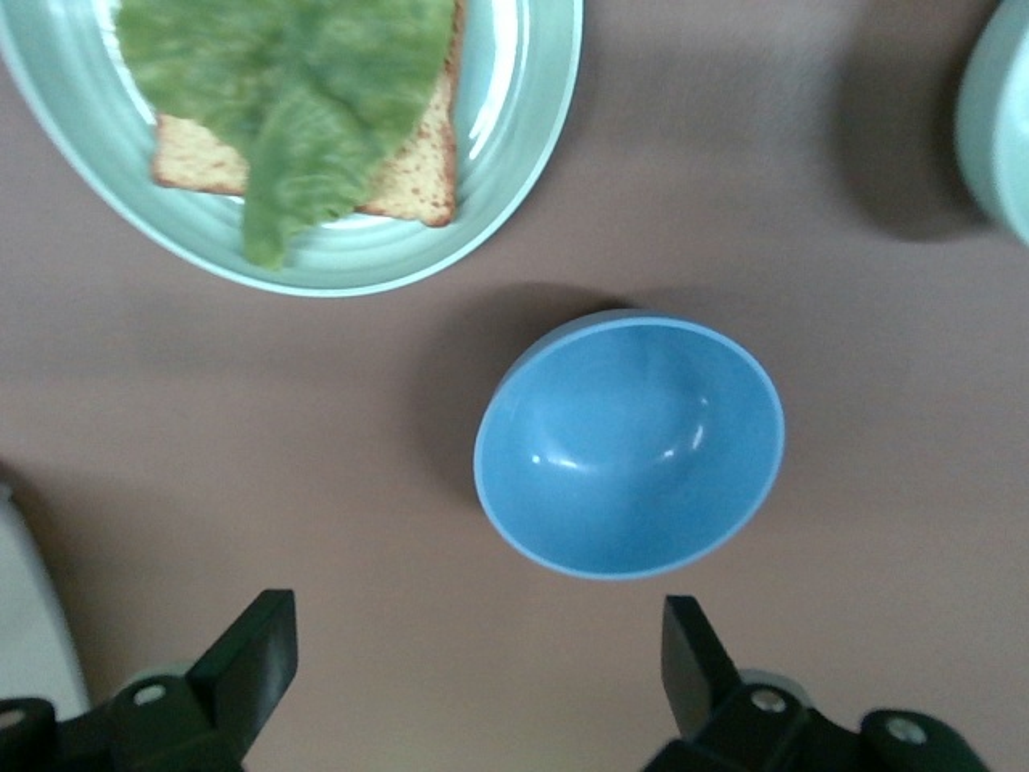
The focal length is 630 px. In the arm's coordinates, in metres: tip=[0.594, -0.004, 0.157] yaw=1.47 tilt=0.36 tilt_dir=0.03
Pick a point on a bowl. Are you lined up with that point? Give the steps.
Bowl: at (629, 444)
Where the gripper would land: (480, 432)
Gap right in the image: about 0.074 m
Gap up in the image: about -0.034 m
Image right, in the arm's axes = (cos(yaw), sin(yaw)) = (cos(1.47), sin(1.47)) = (0.101, 0.995)
Image up, in the arm's axes = (-sin(yaw), cos(yaw)) = (-0.995, 0.101)
Move = gap right * image right + gap up * image up = 0.074 * (0.101, 0.995) + (-0.034) * (-0.995, 0.101) = (0.041, 0.070) m
Goal = tip + move = (0.594, -0.004) + (0.041, 0.070) = (0.635, 0.066) m
Length of the move = sqrt(0.041^2 + 0.070^2) = 0.081 m
Lined up (within 0.02 m)? 0.081 >= 0.02, so no
